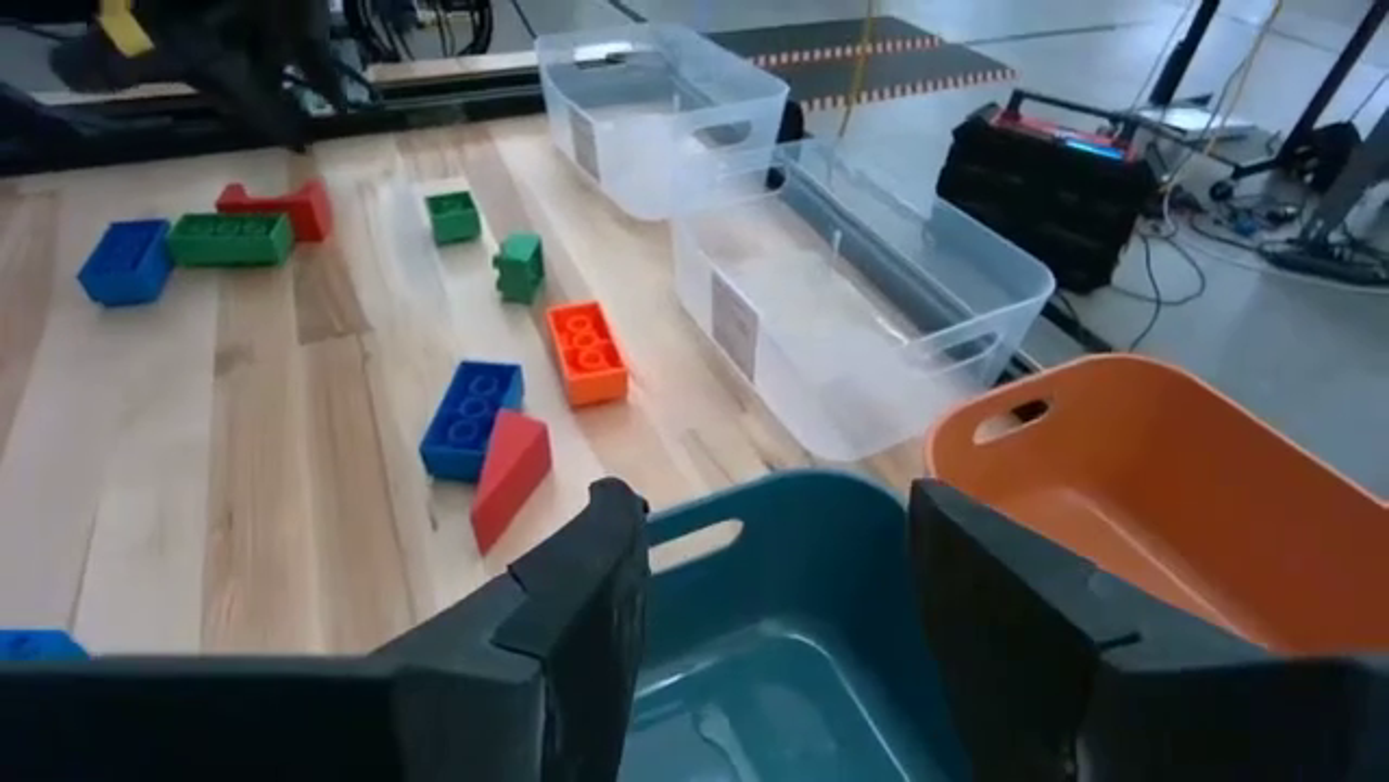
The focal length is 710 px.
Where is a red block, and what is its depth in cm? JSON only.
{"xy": [517, 446], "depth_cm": 32.1}
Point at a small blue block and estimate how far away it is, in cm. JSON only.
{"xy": [122, 274], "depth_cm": 41.0}
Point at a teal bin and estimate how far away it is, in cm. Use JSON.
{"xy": [788, 683], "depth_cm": 27.3}
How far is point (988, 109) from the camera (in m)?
2.072
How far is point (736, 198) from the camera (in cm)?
51.9
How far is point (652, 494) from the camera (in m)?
0.342
